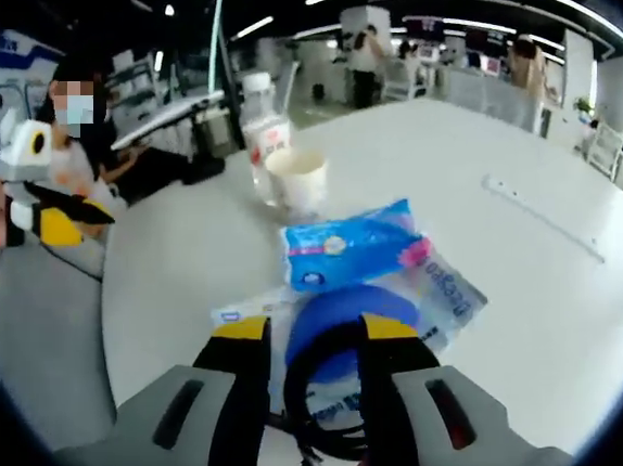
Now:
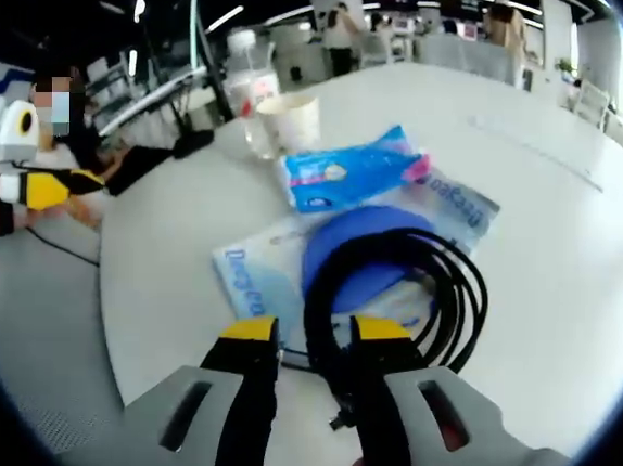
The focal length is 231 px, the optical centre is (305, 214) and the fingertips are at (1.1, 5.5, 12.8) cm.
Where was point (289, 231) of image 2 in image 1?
[281, 300]
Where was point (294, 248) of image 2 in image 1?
[284, 319]
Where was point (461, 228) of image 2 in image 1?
[446, 317]
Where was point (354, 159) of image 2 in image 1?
[355, 232]
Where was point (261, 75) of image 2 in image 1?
[273, 124]
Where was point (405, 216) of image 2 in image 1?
[393, 301]
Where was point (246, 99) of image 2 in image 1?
[257, 146]
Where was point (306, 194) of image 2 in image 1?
[302, 267]
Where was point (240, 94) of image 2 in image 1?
[251, 140]
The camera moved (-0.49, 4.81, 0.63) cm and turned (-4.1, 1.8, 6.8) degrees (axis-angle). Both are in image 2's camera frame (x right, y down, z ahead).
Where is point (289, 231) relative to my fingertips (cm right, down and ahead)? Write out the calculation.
Match in image 1: (281, 300)
Lens distortion: too large to triangulate
Estimated depth ≈ 18.4 cm
Right of the camera = (x - centre x) · depth / focal length = (289 - 305) · 18.4 / 231 = -1.3 cm
Down from the camera = (y - centre y) · depth / focal length = (231 - 214) · 18.4 / 231 = 1.4 cm
Offset = (right, down, depth) - fingertips = (-1.3, 1.4, 18.4) - (1.1, 5.5, 12.8) = (-2.4, -4.1, 5.6) cm
Between the fingers? no
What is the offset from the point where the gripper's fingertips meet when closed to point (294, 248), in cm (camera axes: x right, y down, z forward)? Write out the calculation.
Match in image 1: (284, 319)
Lens distortion: too large to triangulate
Estimated depth ≈ 17.7 cm
Right of the camera = (x - centre x) · depth / focal length = (294 - 305) · 17.7 / 231 = -0.8 cm
Down from the camera = (y - centre y) · depth / focal length = (248 - 214) · 17.7 / 231 = 2.6 cm
Offset = (right, down, depth) - fingertips = (-0.8, 2.6, 17.7) - (1.1, 5.5, 12.8) = (-1.9, -2.9, 4.9) cm
Between the fingers? no
